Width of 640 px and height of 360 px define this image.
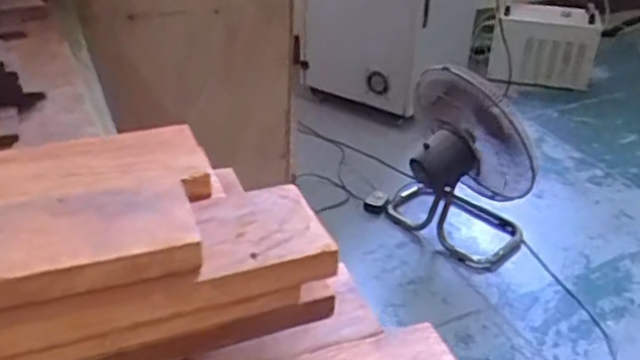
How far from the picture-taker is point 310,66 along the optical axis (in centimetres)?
261.5

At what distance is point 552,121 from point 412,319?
1269mm

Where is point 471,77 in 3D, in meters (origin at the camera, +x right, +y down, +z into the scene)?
(0.415, -0.280, 1.776)

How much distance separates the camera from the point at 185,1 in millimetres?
978

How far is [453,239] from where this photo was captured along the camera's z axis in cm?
207.4

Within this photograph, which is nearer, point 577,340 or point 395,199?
point 577,340

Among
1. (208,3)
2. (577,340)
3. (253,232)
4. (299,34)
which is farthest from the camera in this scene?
(299,34)

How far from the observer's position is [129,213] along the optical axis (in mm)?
257

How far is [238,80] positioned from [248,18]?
11.8 cm

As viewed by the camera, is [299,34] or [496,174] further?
[299,34]

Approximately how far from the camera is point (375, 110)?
8.441 feet

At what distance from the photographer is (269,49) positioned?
1084 mm

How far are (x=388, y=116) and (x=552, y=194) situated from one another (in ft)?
2.256

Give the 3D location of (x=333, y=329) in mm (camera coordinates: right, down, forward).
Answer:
(6, 71, 306)

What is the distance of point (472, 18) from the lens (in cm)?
266.4

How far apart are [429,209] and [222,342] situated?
1938 mm

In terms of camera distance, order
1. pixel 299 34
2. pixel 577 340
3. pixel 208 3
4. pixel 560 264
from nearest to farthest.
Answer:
pixel 208 3 → pixel 577 340 → pixel 560 264 → pixel 299 34

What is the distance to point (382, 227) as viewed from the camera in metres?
2.085

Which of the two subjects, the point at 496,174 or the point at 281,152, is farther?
the point at 496,174

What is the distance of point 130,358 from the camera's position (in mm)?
257

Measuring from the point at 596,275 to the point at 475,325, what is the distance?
452 mm

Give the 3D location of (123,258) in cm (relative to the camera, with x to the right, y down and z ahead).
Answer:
(-7.1, 2.9, 23.5)

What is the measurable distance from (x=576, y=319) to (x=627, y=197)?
0.757 metres
